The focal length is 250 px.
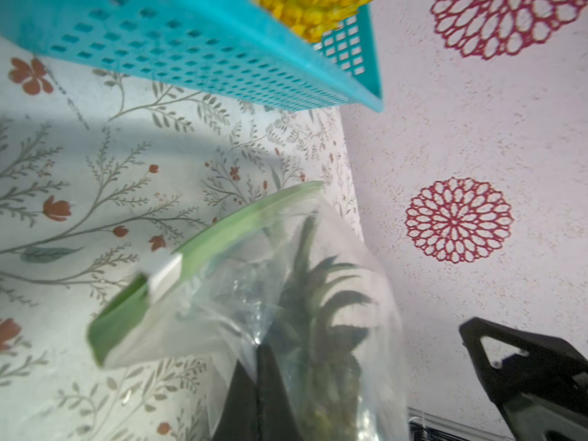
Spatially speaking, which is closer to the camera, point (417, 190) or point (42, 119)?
point (42, 119)

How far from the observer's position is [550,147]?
457mm

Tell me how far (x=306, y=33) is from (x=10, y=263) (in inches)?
10.40

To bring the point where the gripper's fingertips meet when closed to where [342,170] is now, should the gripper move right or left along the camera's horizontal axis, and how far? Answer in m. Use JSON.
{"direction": "right", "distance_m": 0.088}

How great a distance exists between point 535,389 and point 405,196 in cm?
42.6

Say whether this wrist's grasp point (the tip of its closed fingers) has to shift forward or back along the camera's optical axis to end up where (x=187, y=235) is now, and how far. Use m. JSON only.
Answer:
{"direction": "forward", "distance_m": 0.068}

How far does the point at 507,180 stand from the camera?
1.622 feet

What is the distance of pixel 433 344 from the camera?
0.64 metres

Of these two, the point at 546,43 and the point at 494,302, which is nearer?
the point at 546,43

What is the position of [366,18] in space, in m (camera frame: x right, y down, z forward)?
(0.081, -0.217, 0.293)

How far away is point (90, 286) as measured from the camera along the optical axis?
0.11 meters

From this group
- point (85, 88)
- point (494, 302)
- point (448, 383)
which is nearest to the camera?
point (85, 88)

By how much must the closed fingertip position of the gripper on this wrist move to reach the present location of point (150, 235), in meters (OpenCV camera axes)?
(-0.075, -0.041, 0.045)

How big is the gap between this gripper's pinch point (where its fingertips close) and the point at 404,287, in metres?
0.61

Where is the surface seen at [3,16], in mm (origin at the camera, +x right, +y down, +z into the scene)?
(-111, -74, 79)

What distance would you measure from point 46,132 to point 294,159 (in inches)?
8.92

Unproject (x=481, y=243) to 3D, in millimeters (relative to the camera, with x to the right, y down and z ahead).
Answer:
(365, 41, 540)

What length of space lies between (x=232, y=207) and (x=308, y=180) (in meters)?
0.14

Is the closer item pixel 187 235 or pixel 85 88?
pixel 85 88

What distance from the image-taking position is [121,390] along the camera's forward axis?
4.77 inches

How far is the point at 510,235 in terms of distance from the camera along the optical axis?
517mm

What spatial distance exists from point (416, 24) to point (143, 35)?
0.55 m

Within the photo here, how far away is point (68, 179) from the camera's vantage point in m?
0.11

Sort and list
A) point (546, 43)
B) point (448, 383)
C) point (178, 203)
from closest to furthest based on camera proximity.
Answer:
point (178, 203)
point (546, 43)
point (448, 383)

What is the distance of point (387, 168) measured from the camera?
22.66 inches

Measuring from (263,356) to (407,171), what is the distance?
555 millimetres

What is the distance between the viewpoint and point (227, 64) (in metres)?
0.14
